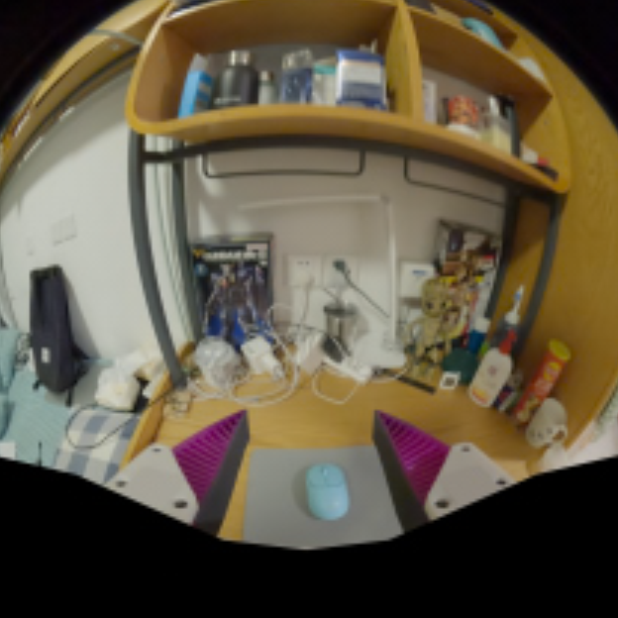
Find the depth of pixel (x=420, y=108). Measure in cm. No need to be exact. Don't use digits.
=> Twenty-five centimetres.
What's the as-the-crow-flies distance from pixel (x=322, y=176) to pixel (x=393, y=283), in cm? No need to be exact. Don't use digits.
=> Thirty centimetres.
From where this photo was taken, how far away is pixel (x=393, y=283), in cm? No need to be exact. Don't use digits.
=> Fifty-eight centimetres.
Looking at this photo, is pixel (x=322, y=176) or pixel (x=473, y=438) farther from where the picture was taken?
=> Pixel (x=322, y=176).
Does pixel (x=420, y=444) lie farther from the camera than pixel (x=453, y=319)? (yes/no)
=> No.
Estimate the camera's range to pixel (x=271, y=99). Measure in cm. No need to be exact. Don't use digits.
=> Twenty-nine centimetres.
